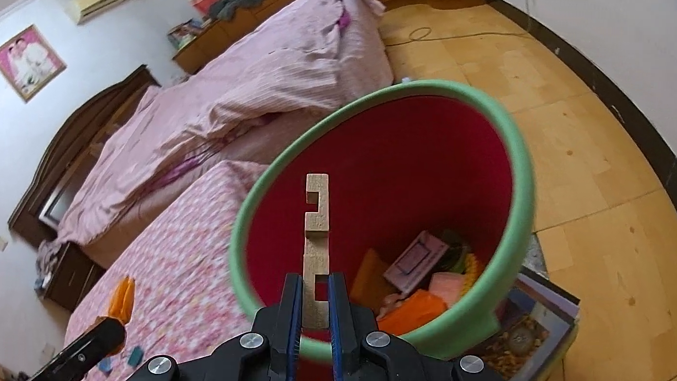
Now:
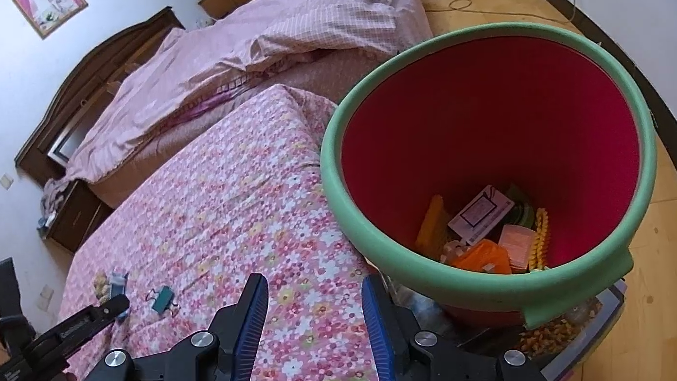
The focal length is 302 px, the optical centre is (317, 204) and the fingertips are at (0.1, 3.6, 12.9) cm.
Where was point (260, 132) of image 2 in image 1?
[203, 213]
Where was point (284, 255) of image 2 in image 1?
[210, 323]
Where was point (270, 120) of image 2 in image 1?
[211, 202]
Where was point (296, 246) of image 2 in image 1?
[216, 317]
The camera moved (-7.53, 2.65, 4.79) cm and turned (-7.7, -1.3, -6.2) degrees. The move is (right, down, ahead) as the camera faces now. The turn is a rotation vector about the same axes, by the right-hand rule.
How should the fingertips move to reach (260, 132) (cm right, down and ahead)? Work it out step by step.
Match in image 1: (203, 213)
Lens distortion: too large to triangulate
Estimated depth: about 32.7 cm
Right of the camera: about -6.3 cm
Down from the camera: about -8.1 cm
From the fingertips = (right, down, depth) - fingertips = (-6.3, -8.1, 32.7) - (0.1, 3.6, 12.9) = (-6.4, -11.7, 19.8) cm
Would the fingertips close on that exact spot? no
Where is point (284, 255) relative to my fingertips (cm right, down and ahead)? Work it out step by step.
Match in image 1: (210, 323)
Lens distortion: too large to triangulate
Estimated depth: about 20.4 cm
Right of the camera = (x - centre x) * depth / focal length = (284 - 317) * 20.4 / 302 = -2.2 cm
Down from the camera = (y - centre y) * depth / focal length = (255 - 204) * 20.4 / 302 = 3.4 cm
From the fingertips = (right, down, depth) - fingertips = (-2.2, 3.4, 20.4) - (0.1, 3.6, 12.9) = (-2.3, -0.2, 7.5) cm
Would the fingertips close on that exact spot? no
